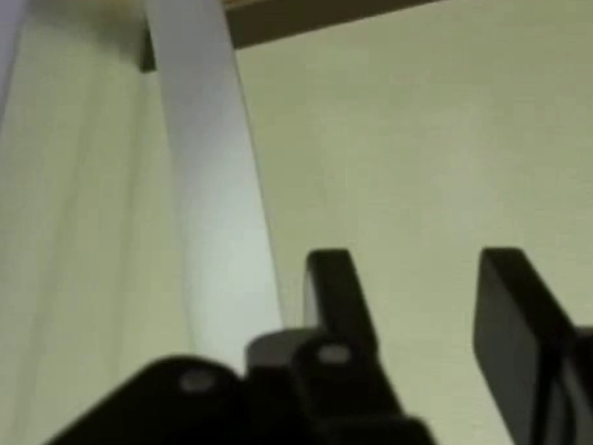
**Question:** Quick one: the spot at pixel <374, 344> nearer the lens than the spot at pixel <500, 127>? (yes/no)
**Answer:** yes

**Question:** Quick one: the spot at pixel <110, 441> nearer the lens than the spot at pixel <354, 226>? (yes/no)
**Answer:** yes

**Question:** Quick one: the spot at pixel <363, 314> nearer the lens than the spot at pixel <570, 112>? (yes/no)
**Answer:** yes

**Question:** How much is the distance from the spot at pixel <374, 344> to the spot at pixel <570, 112>? Reply in plain English.
**Answer:** Somewhere around 101.6 cm.

**Question:** Report the depth value at the spot at pixel <422, 51>. Reply in plain English.
**Answer:** The spot at pixel <422, 51> sits about 119.7 cm away.

**Question:** Give an estimate of the distance between the spot at pixel <363, 314> and the spot at pixel <422, 51>. Reply in plain English.
**Answer:** My estimate is 108.9 cm.

